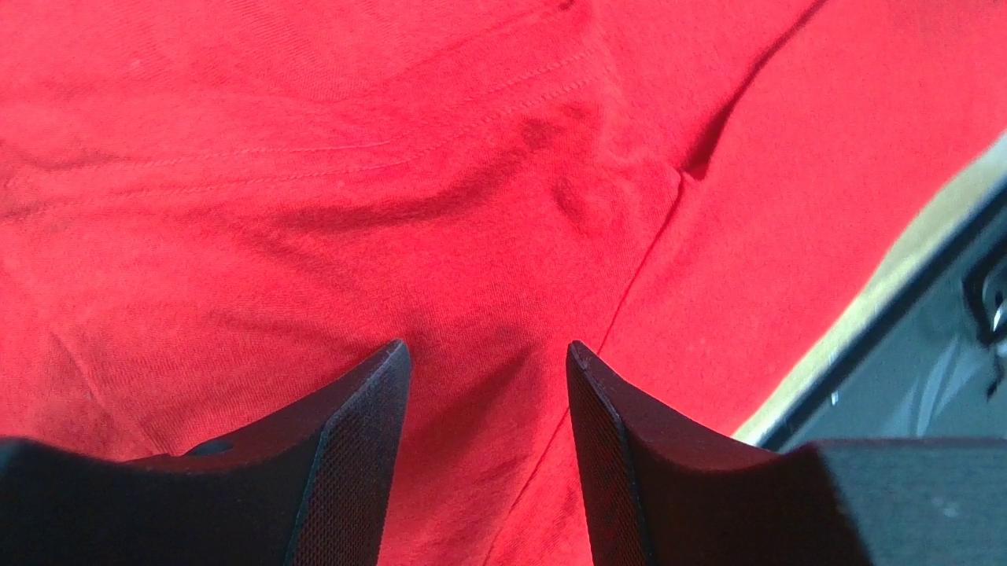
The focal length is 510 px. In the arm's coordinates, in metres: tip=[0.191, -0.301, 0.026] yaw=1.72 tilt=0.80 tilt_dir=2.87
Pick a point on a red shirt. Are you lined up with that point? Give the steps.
Red shirt: at (355, 177)
Going straight down, the gripper lands at: (471, 343)
Offset right in the picture ≈ -0.033 m
Offset up in the picture ≈ 0.051 m
Picture right, in the arm's axes = (cos(yaw), sin(yaw)) = (cos(1.72), sin(1.72)) = (-0.149, 0.989)
Picture up, in the arm's axes = (-sin(yaw), cos(yaw)) = (-0.989, -0.149)
Move = offset right × picture right + offset up × picture up = -0.033 × (-0.149, 0.989) + 0.051 × (-0.989, -0.149) = (-0.046, -0.040) m
New position = tip + move = (0.191, -0.301) + (-0.046, -0.040) = (0.145, -0.341) m
Length of the move = √((-0.046)² + (-0.040)²) = 0.061 m
Lined up (within 0.02 m)? 0.061 ≥ 0.02, so no
